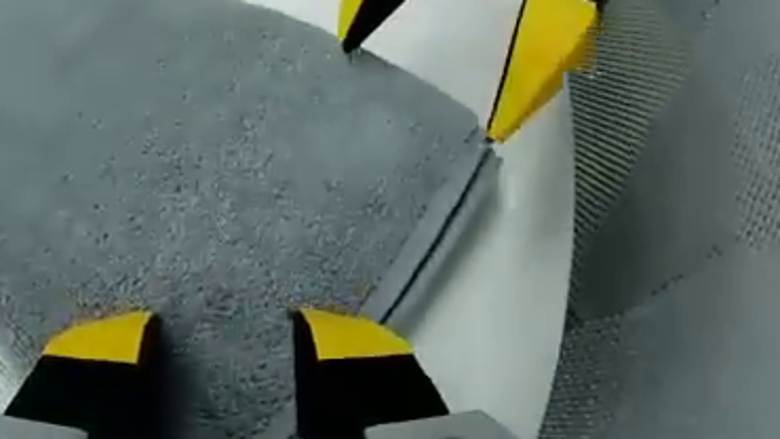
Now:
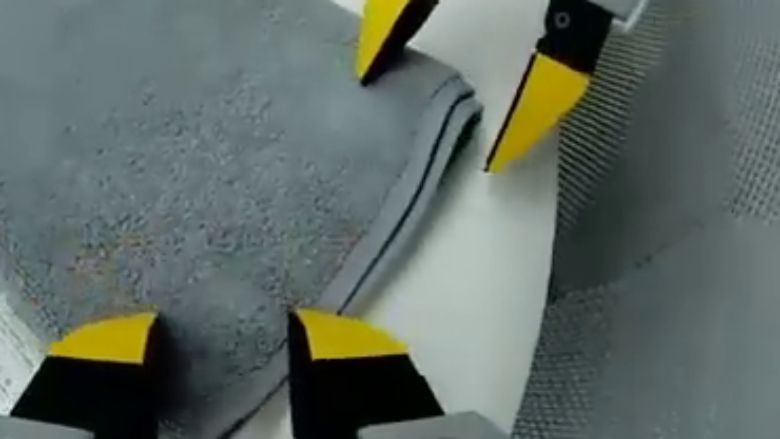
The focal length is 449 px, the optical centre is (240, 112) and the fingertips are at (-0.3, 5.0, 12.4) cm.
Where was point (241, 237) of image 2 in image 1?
[243, 300]
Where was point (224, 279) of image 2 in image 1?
[226, 341]
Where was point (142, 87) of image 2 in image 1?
[141, 133]
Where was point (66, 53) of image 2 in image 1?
[65, 89]
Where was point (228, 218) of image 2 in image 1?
[230, 280]
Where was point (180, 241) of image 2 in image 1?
[178, 305]
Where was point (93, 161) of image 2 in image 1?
[90, 215]
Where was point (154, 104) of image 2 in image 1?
[154, 153]
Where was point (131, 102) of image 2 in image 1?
[130, 149]
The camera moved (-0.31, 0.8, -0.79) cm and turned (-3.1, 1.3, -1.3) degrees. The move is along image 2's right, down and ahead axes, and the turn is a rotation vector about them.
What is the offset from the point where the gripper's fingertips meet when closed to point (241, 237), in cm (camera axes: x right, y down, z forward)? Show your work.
In image 1: (243, 300)
Lens distortion: too large to triangulate
Estimated depth ≈ 14.2 cm
Right of the camera ≈ 0.0 cm
Down from the camera ≈ 4.1 cm
From the fingertips = (right, down, depth) - fingertips = (0.0, 4.1, 14.2) - (-0.3, 5.0, 12.4) = (0.3, -0.9, 1.8) cm
Between the fingers? no
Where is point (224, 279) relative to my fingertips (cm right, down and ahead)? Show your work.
In image 1: (226, 341)
Lens distortion: too large to triangulate
Estimated depth ≈ 13.2 cm
Right of the camera ≈ -0.5 cm
Down from the camera ≈ 5.2 cm
From the fingertips = (right, down, depth) - fingertips = (-0.5, 5.2, 13.2) - (-0.3, 5.0, 12.4) = (-0.2, 0.2, 0.8) cm
Between the fingers? maybe
